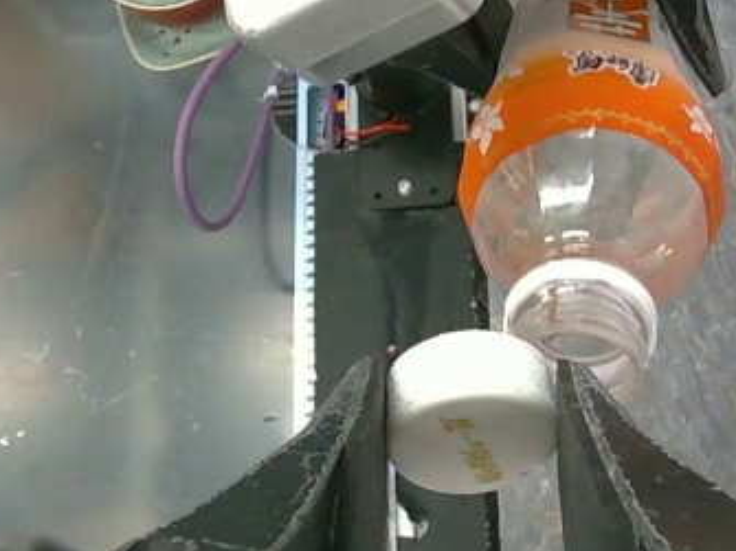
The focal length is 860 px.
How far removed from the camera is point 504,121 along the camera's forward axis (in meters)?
0.19

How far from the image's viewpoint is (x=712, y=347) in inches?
21.63

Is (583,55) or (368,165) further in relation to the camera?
(368,165)

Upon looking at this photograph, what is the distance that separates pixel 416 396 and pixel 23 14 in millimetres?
714

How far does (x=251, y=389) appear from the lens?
60.7 centimetres

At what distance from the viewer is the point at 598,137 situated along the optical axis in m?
0.17

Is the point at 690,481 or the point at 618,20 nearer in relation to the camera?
the point at 690,481

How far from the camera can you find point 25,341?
0.65 m

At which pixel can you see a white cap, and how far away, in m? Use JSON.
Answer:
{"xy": [473, 411], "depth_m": 0.132}

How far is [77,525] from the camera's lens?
23.76 inches

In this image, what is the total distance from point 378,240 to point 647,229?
450 mm

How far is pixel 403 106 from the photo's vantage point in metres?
0.63

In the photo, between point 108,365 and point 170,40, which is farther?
point 170,40

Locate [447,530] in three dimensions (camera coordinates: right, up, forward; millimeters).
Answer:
(52, -164, 552)

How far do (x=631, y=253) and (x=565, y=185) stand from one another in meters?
0.02

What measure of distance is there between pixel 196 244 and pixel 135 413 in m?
0.13

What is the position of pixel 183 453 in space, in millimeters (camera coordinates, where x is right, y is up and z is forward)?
(-122, -120, 603)

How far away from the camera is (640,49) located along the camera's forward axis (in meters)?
0.19
